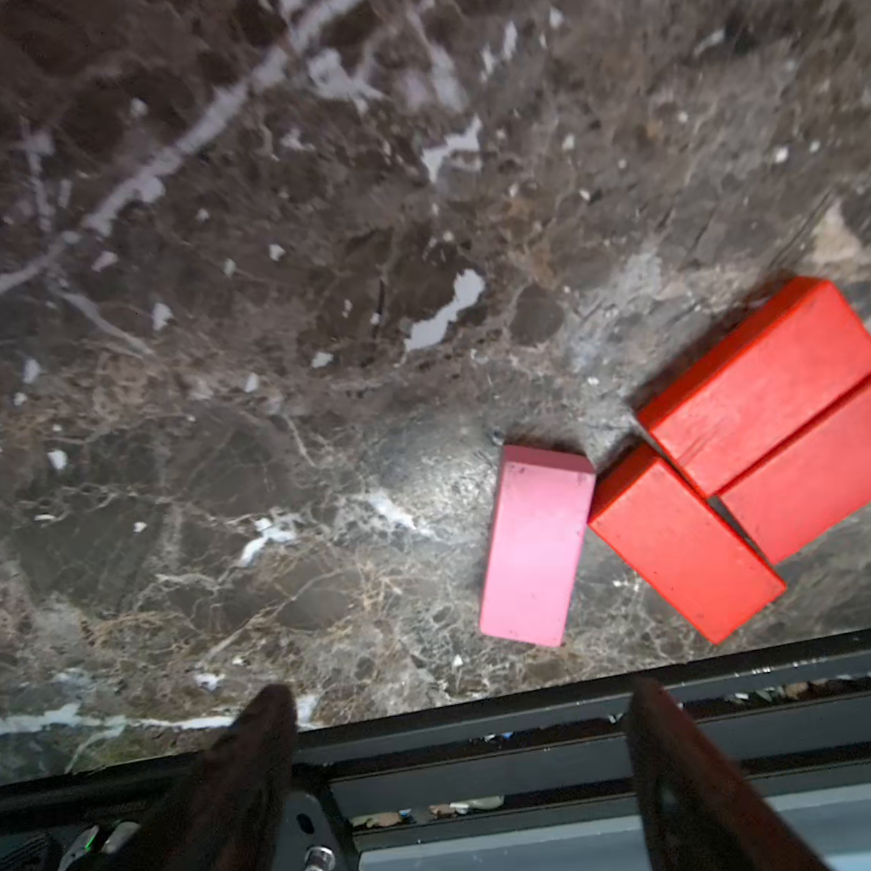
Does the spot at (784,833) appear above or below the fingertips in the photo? Below
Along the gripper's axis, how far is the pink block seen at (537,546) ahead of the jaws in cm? 6.3 cm
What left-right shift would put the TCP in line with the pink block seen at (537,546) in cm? Right: 2.6 cm
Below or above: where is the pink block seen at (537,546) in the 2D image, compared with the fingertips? Above
